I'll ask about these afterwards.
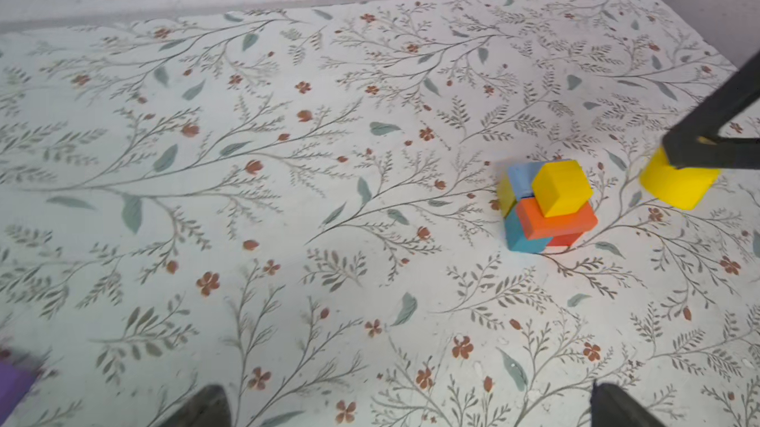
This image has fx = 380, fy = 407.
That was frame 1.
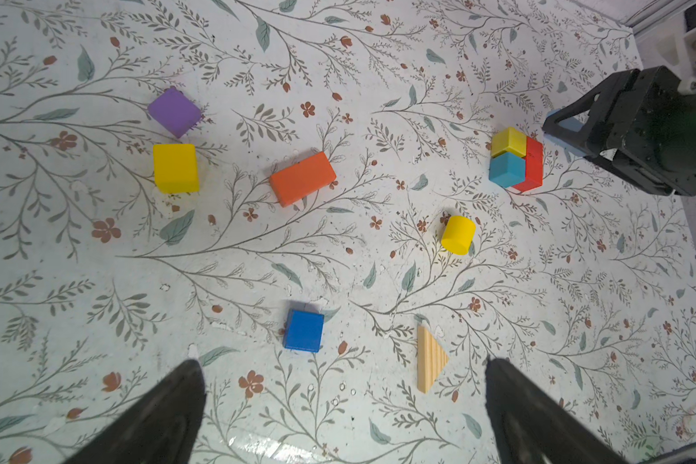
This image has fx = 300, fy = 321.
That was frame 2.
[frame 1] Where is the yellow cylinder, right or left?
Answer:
right
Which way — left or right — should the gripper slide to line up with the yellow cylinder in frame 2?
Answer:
right
